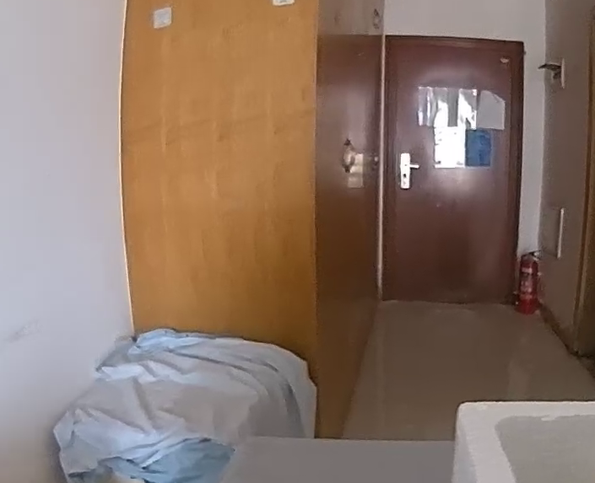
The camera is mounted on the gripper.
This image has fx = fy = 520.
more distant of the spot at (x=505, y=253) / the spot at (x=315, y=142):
the spot at (x=505, y=253)
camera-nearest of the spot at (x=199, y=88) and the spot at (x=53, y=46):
the spot at (x=53, y=46)
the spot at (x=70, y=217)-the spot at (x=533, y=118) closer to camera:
the spot at (x=70, y=217)
